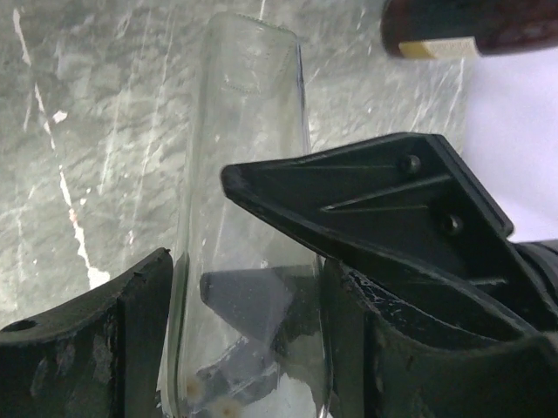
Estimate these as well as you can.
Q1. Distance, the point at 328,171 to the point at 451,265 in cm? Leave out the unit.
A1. 5.3

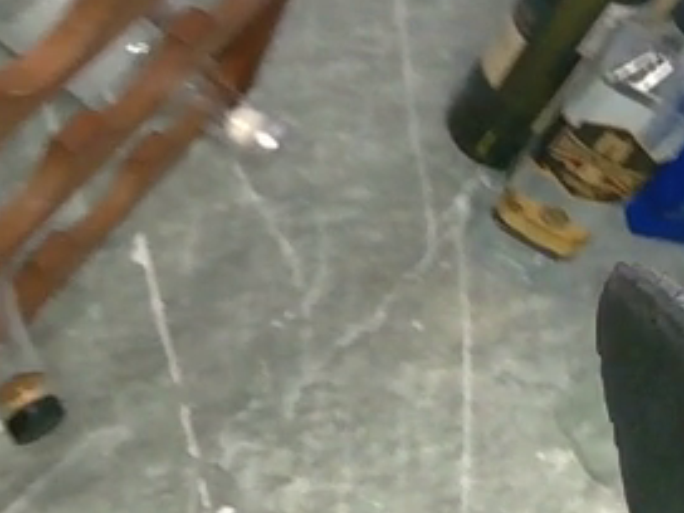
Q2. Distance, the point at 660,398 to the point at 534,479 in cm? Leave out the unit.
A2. 56.0

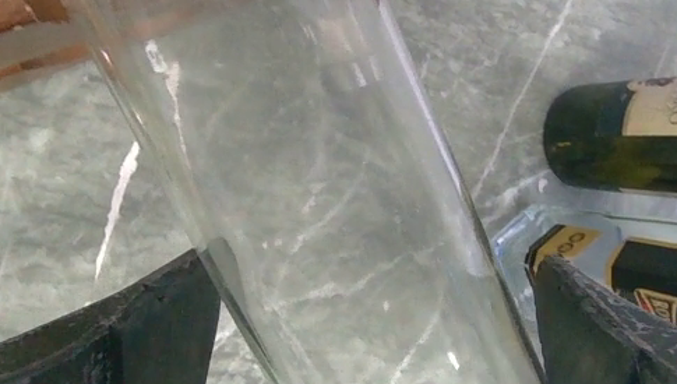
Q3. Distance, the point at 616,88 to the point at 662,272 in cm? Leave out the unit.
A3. 14.0

